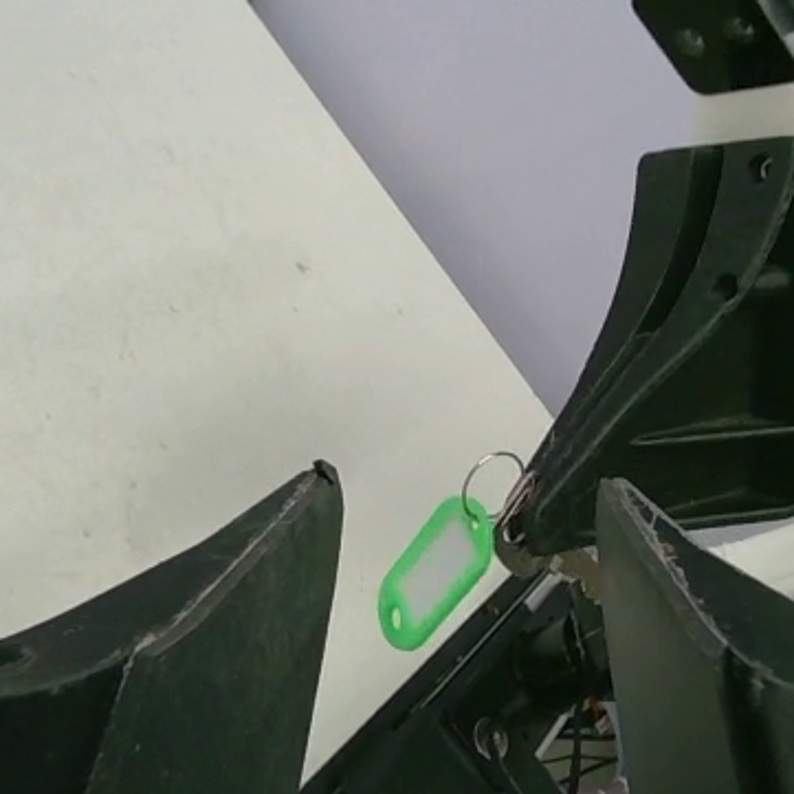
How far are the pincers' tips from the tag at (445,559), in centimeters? 6.5cm away.
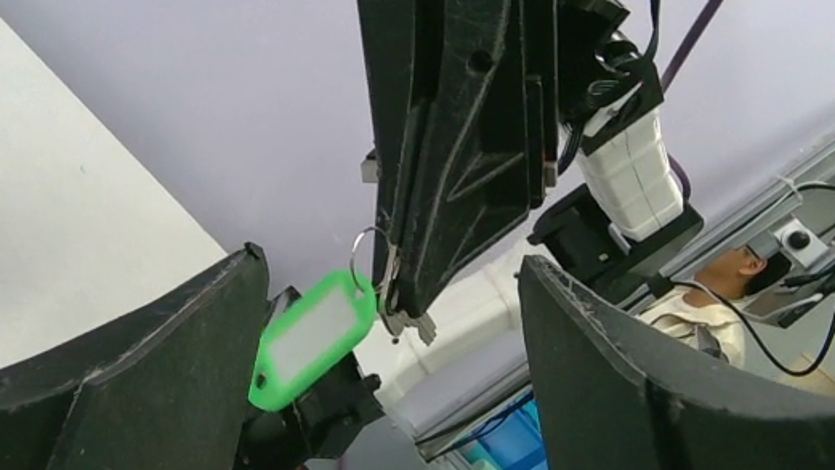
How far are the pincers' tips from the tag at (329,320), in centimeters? 2.9cm away.
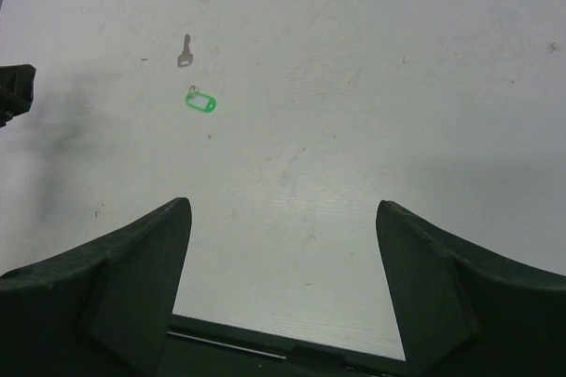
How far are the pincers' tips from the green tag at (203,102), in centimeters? 37.9cm away.
